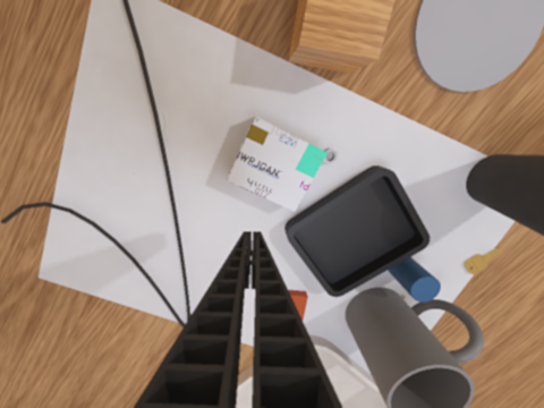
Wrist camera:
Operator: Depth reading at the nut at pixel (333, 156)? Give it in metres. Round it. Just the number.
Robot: 0.25
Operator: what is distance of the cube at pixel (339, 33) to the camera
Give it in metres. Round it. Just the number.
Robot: 0.18
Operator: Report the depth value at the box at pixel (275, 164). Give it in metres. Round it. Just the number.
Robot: 0.23
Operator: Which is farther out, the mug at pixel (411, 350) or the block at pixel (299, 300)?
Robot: block
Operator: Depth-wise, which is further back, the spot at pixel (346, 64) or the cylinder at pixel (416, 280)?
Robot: cylinder at pixel (416, 280)
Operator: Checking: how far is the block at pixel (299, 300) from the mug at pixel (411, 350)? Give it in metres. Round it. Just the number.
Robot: 0.11
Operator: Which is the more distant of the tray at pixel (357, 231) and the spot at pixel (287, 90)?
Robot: tray at pixel (357, 231)
